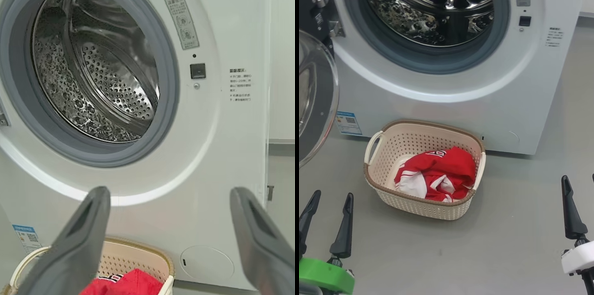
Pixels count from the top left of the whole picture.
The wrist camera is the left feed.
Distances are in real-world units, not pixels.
the point at (20,93) to the point at (155,216) dist:
34.3 cm
sensor-to-point at (176,253) distance:
63.3 cm
deeper object, the point at (260,75) vs the point at (193,183):
the point at (193,183)
estimated depth of the point at (44,115):
62.7 cm
viewer distance to the point at (155,216):
60.4 cm
